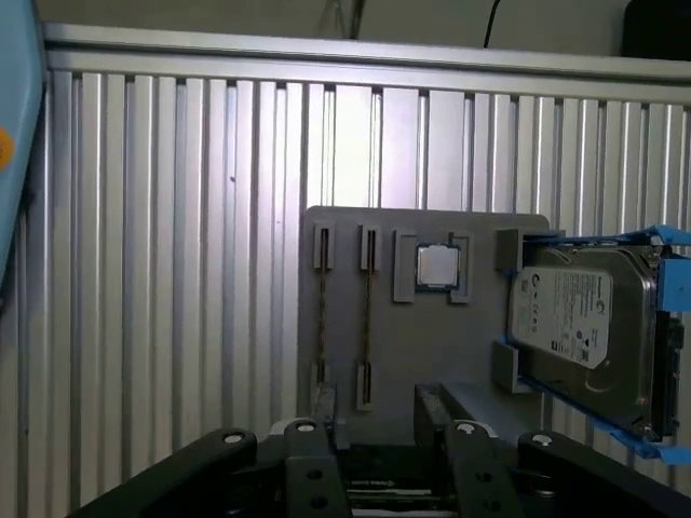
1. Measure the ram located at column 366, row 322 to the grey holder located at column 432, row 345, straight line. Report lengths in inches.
2.3
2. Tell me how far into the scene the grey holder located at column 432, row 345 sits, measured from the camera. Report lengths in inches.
13.9
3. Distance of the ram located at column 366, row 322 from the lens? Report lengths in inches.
13.5
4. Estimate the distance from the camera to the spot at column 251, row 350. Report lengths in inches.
13.7
